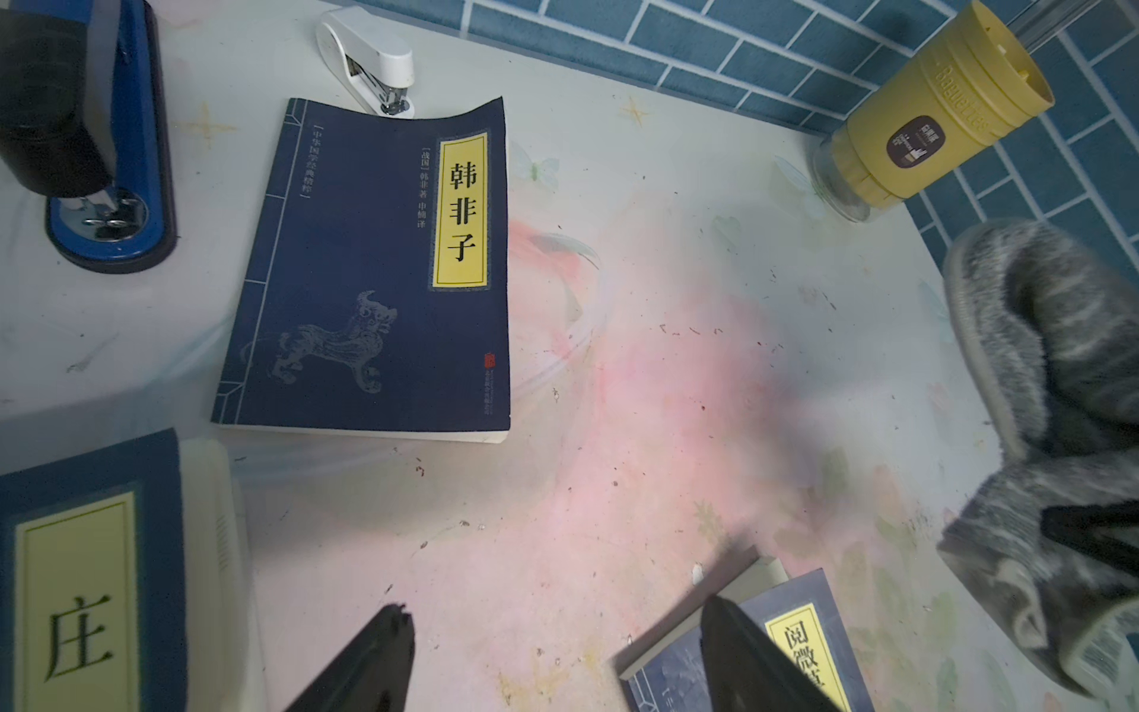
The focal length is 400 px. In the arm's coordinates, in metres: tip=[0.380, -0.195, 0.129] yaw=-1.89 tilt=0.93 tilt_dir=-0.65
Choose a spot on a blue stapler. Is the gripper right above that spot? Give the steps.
Blue stapler: at (85, 152)
Spot straight below the gripper: (461, 581)
Offset right in the image ≈ -0.158 m
Offset up in the image ≈ 0.138 m
Image right, in the arm's axes = (cos(yaw), sin(yaw)) = (cos(-1.89), sin(-1.89)) = (-0.314, -0.949)
Image up, in the arm's axes = (-sin(yaw), cos(yaw)) = (0.949, -0.314)
Move = offset right * image right + offset up * image up = -0.158 * (-0.314, -0.949) + 0.138 * (0.949, -0.314) = (0.181, 0.107) m
Goal = tip + move = (0.380, -0.195) + (0.181, 0.107) = (0.561, -0.088) m
Distance to move = sqrt(0.181^2 + 0.107^2) = 0.210 m
Lined up (within 0.02 m)? 0.210 >= 0.02, so no
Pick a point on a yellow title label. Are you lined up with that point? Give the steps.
Yellow title label: at (460, 216)
Spot straight below the gripper: (461, 581)
Offset right in the image ≈ -0.023 m
Offset up in the image ≈ 0.178 m
Image right, in the arm's axes = (cos(yaw), sin(yaw)) = (cos(-1.89), sin(-1.89)) = (-0.314, -0.949)
Image up, in the arm's axes = (-sin(yaw), cos(yaw)) = (0.949, -0.314)
Move = offset right * image right + offset up * image up = -0.023 * (-0.314, -0.949) + 0.178 * (0.949, -0.314) = (0.176, -0.034) m
Goal = tip + move = (0.380, -0.195) + (0.176, -0.034) = (0.556, -0.229) m
Distance to move = sqrt(0.176^2 + (-0.034)^2) = 0.179 m
Lined up (within 0.02 m)? 0.179 >= 0.02, so no
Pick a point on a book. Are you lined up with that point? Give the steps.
Book: at (369, 342)
Spot straight below the gripper: (461, 581)
Offset right in the image ≈ -0.057 m
Offset up in the image ≈ 0.103 m
Image right, in the arm's axes = (cos(yaw), sin(yaw)) = (cos(-1.89), sin(-1.89)) = (-0.314, -0.949)
Image up, in the arm's axes = (-sin(yaw), cos(yaw)) = (0.949, -0.314)
Move = offset right * image right + offset up * image up = -0.057 * (-0.314, -0.949) + 0.103 * (0.949, -0.314) = (0.116, 0.022) m
Goal = tip + move = (0.380, -0.195) + (0.116, 0.022) = (0.496, -0.173) m
Distance to move = sqrt(0.116^2 + 0.022^2) = 0.118 m
Lined up (within 0.02 m)? 0.118 >= 0.02, so no
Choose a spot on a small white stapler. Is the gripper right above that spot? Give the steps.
Small white stapler: at (365, 55)
Spot straight below the gripper: (461, 581)
Offset right in the image ≈ -0.085 m
Offset up in the image ≈ 0.258 m
Image right, in the arm's axes = (cos(yaw), sin(yaw)) = (cos(-1.89), sin(-1.89)) = (-0.314, -0.949)
Image up, in the arm's axes = (-sin(yaw), cos(yaw)) = (0.949, -0.314)
Move = offset right * image right + offset up * image up = -0.085 * (-0.314, -0.949) + 0.258 * (0.949, -0.314) = (0.272, 0.000) m
Goal = tip + move = (0.380, -0.195) + (0.272, 0.000) = (0.652, -0.195) m
Distance to move = sqrt(0.272^2 + 0.000^2) = 0.272 m
Lined up (within 0.02 m)? 0.272 >= 0.02, so no
